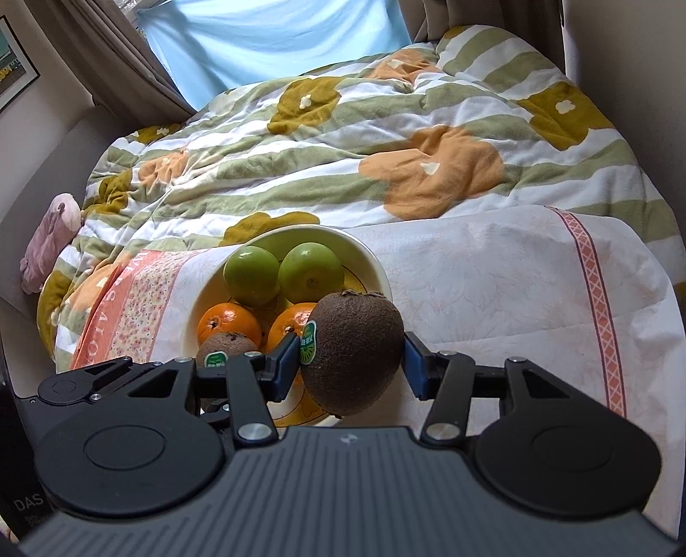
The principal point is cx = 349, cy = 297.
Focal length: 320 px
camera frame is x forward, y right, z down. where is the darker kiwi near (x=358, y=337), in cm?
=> (12.1, 0.4, 2.8)
